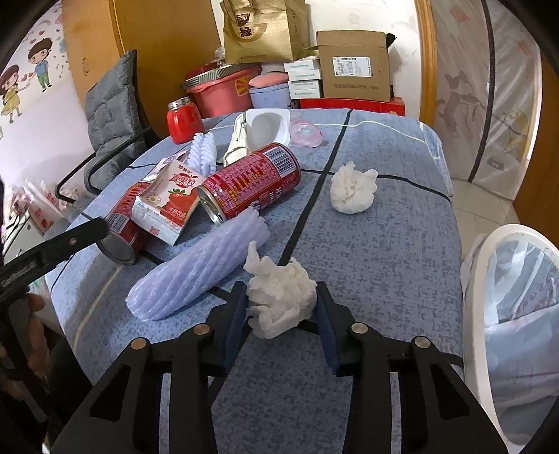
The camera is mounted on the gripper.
### Tell me how wide the lilac foam sleeve at x=199, y=276 is.
[A] 8.6 cm
[B] 14.0 cm
[C] 3.2 cm
[D] 5.2 cm
C

### The strawberry milk carton at x=168, y=203 and the crumpled white tissue at x=280, y=297: which is further from the camera?
[A] the strawberry milk carton
[B] the crumpled white tissue
A

